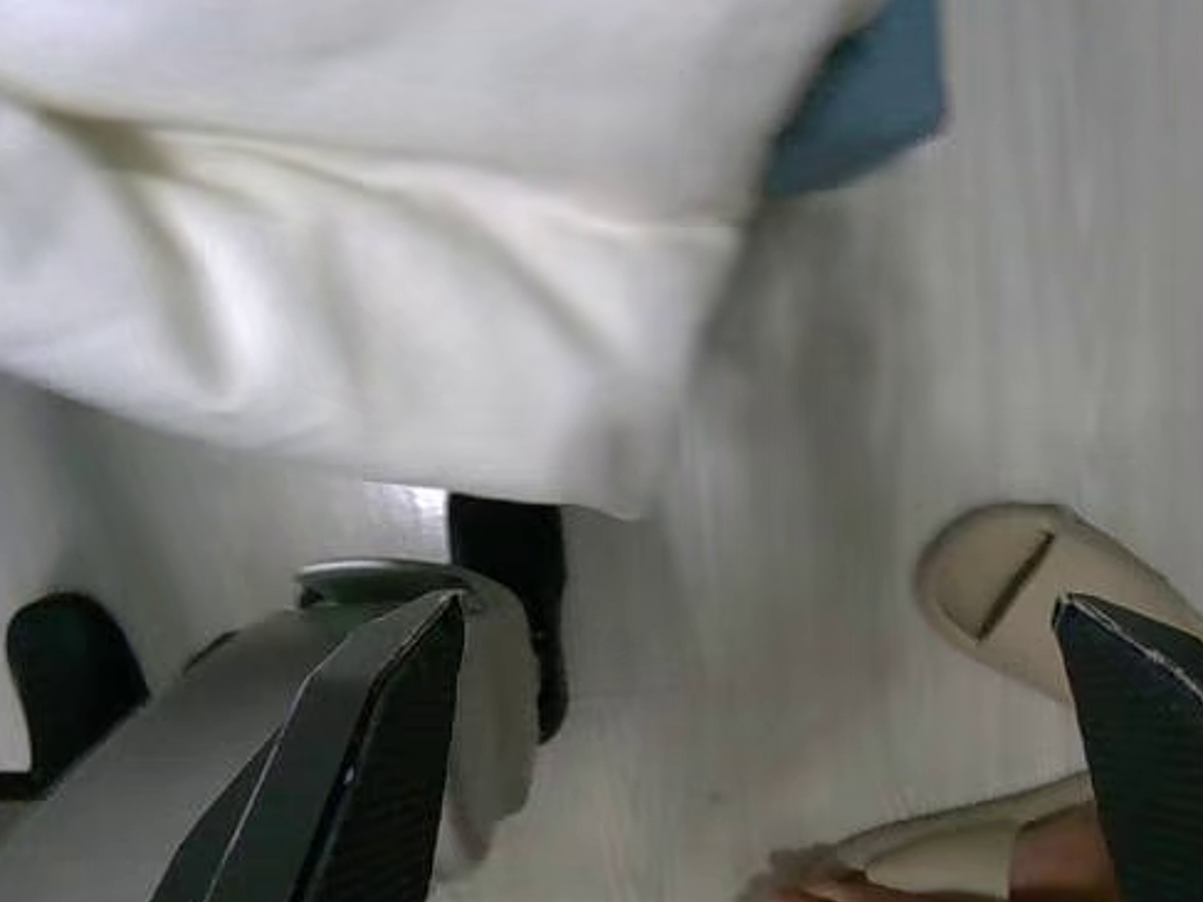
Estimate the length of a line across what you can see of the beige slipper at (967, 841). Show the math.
Real size ≈ 6.0 cm
Endpoints: (959, 808), (984, 901)
Size in the image = √((984 − 959)² + (901 − 808)²) = 96 px
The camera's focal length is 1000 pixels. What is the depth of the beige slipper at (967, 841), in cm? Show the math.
Distance = focal length × real size / size in the image = 1000 × 6.0 / 96 = 62.5 cm
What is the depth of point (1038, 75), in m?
0.615
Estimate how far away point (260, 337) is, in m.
0.169
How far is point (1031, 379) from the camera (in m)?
0.626
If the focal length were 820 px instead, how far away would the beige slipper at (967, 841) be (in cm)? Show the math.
Distance = focal length × real size / size in the image = 820 × 6.0 / 96 = 51.2 cm
